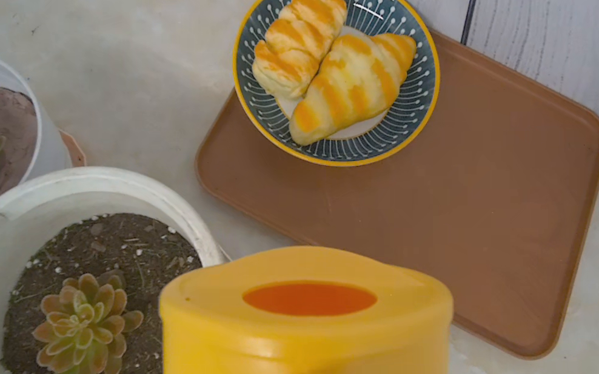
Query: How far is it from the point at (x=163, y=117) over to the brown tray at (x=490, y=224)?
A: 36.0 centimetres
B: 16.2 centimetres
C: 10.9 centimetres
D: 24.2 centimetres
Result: A
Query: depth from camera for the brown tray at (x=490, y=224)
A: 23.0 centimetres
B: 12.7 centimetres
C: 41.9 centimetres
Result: C
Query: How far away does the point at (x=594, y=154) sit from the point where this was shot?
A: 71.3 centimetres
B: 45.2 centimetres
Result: B
